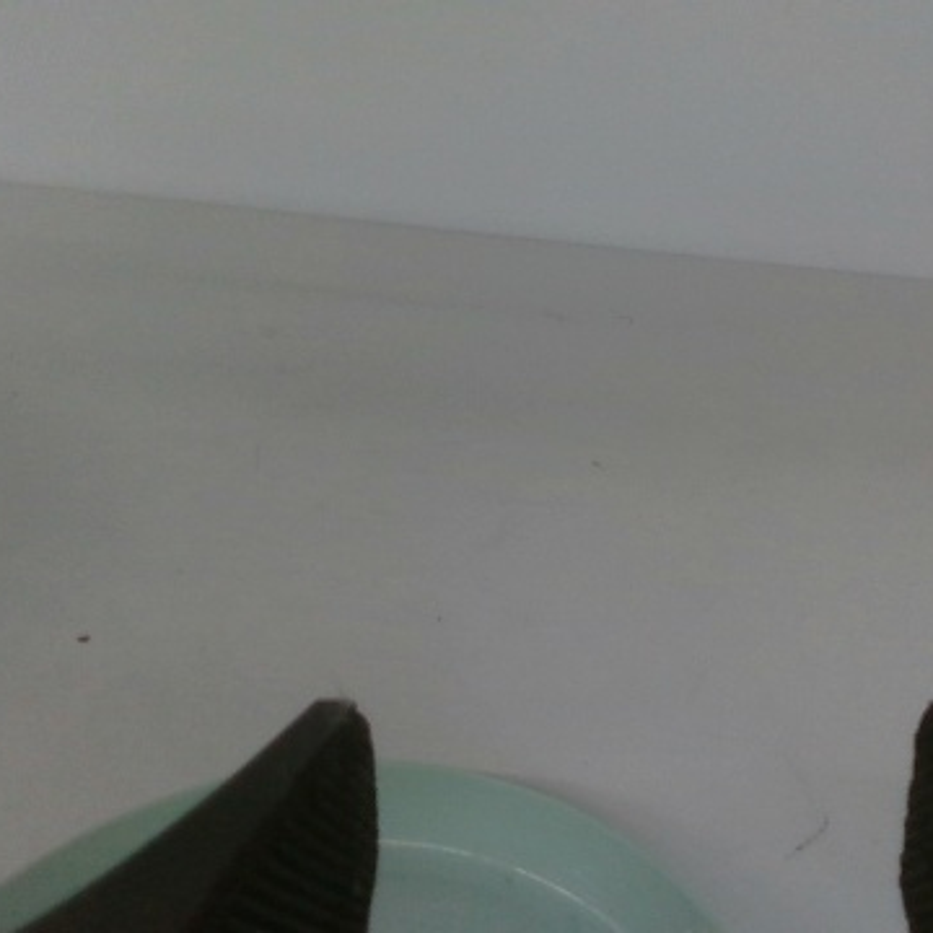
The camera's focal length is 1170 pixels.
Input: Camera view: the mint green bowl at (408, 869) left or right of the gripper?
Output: Pretty sure it's left.
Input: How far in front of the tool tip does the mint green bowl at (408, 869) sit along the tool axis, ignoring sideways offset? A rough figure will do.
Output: Around 0.13 m to go.
